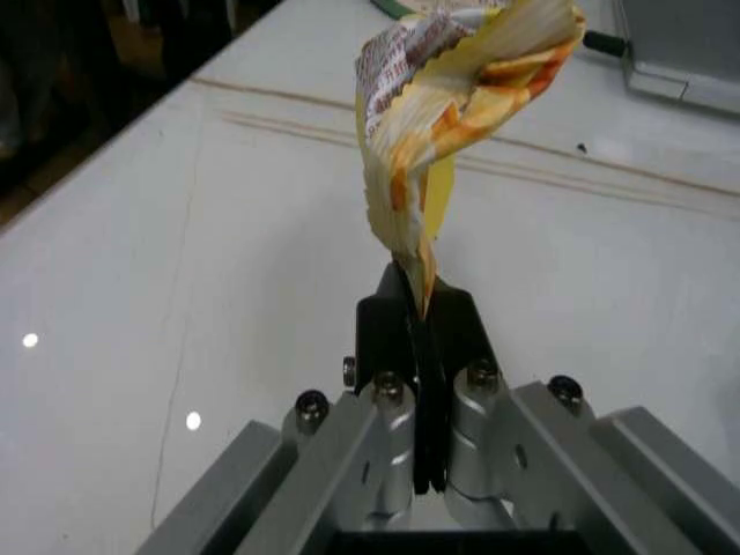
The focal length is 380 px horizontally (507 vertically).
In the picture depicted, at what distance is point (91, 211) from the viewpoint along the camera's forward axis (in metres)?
0.184

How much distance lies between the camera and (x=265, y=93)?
0.249 meters

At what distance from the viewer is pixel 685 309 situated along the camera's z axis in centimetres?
15.9

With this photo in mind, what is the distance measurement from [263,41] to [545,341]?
0.264m

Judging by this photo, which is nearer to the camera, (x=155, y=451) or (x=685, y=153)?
(x=155, y=451)

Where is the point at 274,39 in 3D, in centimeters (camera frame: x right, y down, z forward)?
(-7.3, -14.5, 29.5)

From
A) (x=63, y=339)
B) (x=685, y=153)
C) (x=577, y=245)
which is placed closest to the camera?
(x=63, y=339)

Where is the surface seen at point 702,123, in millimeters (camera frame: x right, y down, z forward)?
(221, -80, 243)

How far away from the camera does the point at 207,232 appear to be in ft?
0.577

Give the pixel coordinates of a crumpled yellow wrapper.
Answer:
(445, 111)

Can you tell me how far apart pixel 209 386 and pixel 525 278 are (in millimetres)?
134

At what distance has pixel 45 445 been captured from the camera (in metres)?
0.122

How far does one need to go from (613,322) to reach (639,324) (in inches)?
0.44

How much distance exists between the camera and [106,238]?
0.570 feet

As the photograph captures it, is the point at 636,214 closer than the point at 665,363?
No

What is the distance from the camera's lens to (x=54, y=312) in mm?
150

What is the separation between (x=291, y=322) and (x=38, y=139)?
1.793 m

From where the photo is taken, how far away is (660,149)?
22.4 centimetres
